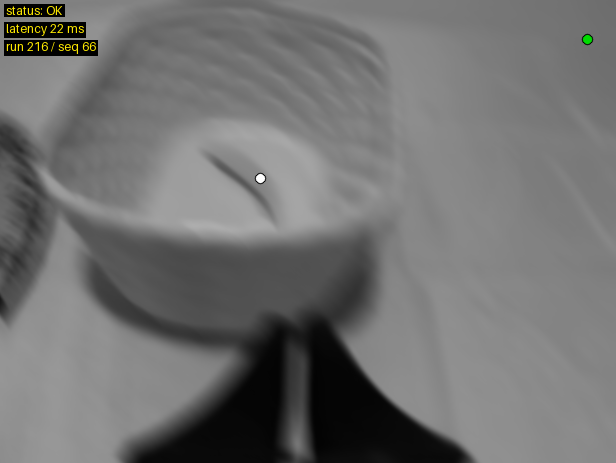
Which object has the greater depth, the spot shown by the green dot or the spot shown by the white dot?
the spot shown by the green dot
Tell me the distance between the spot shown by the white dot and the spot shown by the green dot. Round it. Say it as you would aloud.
fifty-five centimetres
